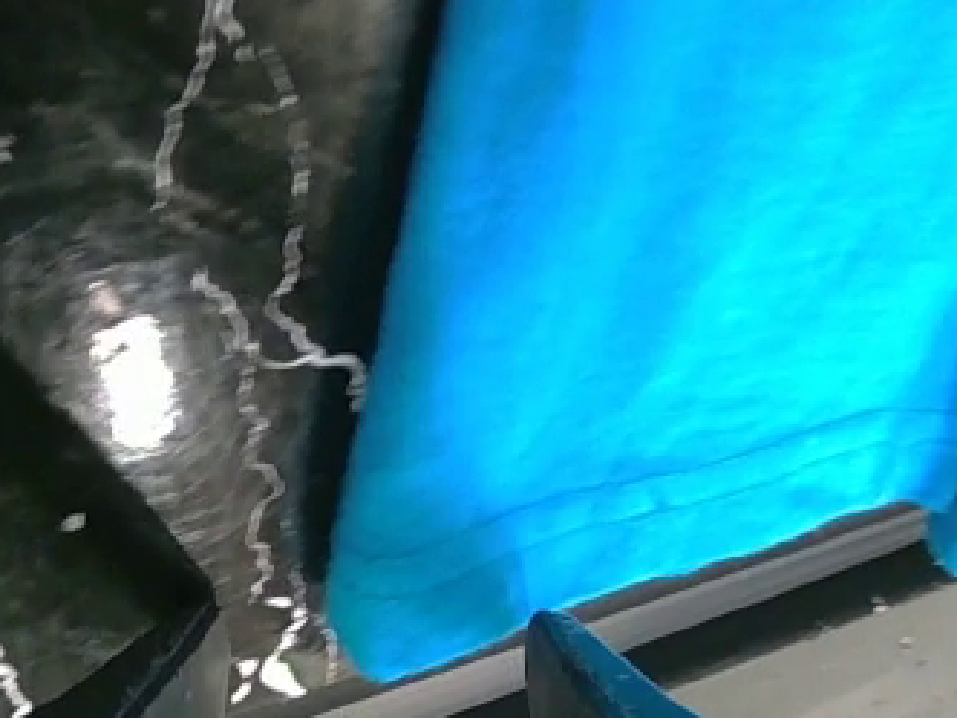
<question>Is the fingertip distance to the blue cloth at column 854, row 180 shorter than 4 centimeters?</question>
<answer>no</answer>
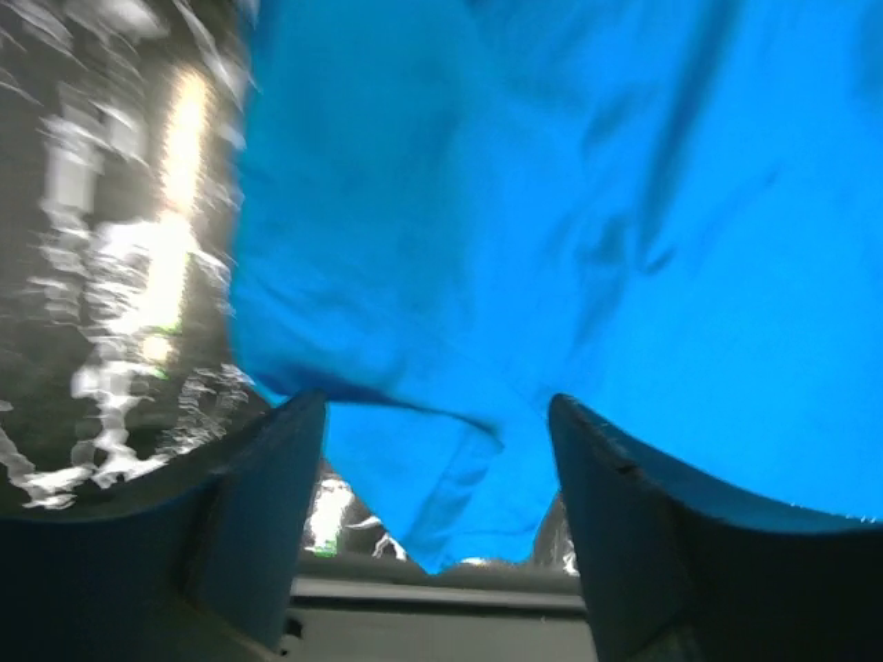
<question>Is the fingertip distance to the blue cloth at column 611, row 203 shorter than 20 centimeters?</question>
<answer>yes</answer>
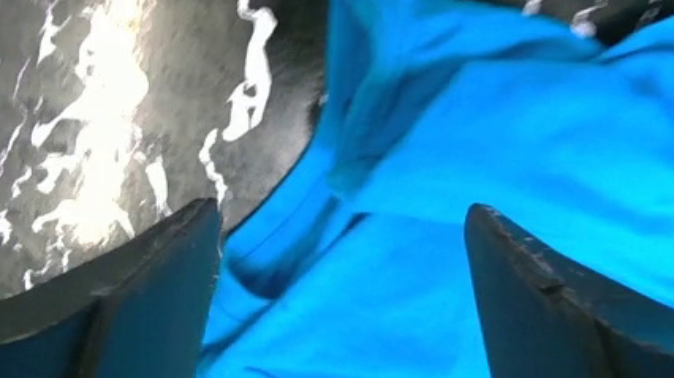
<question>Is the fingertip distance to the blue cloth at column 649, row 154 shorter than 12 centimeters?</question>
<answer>no</answer>
